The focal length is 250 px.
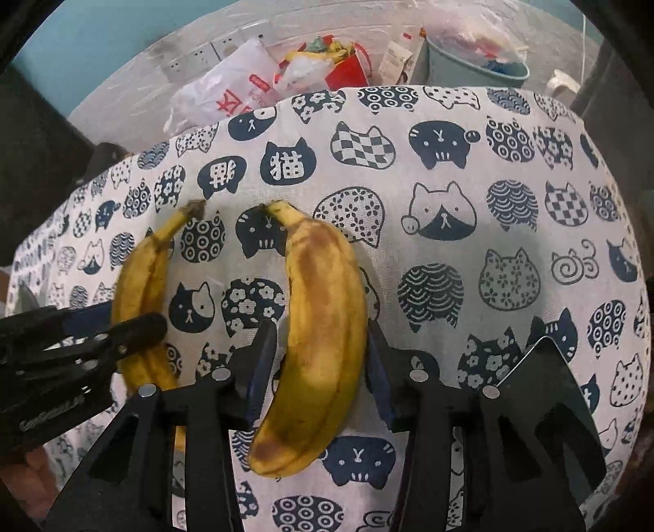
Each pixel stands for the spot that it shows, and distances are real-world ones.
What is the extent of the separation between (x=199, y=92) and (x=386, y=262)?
604 mm

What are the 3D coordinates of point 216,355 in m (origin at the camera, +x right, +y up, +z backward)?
(-0.060, -0.055, -0.138)

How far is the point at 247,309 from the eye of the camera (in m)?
0.140

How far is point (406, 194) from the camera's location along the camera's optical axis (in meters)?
0.133

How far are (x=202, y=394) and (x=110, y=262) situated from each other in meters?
0.191

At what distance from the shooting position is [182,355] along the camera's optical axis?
143mm

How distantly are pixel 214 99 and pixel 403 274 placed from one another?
22.70 inches

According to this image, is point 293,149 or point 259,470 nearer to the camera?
point 259,470

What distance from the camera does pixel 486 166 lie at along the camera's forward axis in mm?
123

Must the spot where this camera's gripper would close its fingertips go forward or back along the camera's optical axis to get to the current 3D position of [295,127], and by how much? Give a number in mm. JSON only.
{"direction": "forward", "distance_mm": 20}

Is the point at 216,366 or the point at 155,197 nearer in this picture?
the point at 216,366

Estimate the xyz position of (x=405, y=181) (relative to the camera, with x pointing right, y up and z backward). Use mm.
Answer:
(52, 48, -134)

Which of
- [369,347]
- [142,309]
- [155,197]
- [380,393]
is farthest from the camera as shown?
[155,197]

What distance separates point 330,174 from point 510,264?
11.9 cm

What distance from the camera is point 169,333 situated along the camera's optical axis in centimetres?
14.9

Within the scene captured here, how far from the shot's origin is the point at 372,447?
10.4 cm

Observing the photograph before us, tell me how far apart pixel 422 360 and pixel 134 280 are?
0.167 metres

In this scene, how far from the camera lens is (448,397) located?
2.54 inches

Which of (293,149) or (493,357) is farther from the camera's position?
(293,149)

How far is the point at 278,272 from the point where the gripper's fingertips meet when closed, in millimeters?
41

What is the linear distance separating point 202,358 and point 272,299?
0.201ft

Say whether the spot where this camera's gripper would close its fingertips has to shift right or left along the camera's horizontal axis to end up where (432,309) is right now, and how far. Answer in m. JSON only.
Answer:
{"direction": "right", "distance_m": 0.059}

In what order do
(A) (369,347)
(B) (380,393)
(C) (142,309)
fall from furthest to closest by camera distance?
(C) (142,309)
(A) (369,347)
(B) (380,393)

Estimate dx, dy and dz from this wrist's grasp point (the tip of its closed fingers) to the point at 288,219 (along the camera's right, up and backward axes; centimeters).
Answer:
(-1.6, 6.1, -0.5)

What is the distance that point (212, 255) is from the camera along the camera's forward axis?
15.3 cm

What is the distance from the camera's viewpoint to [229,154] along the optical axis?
0.161m

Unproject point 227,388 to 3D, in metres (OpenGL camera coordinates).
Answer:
(-0.029, -0.040, -0.071)
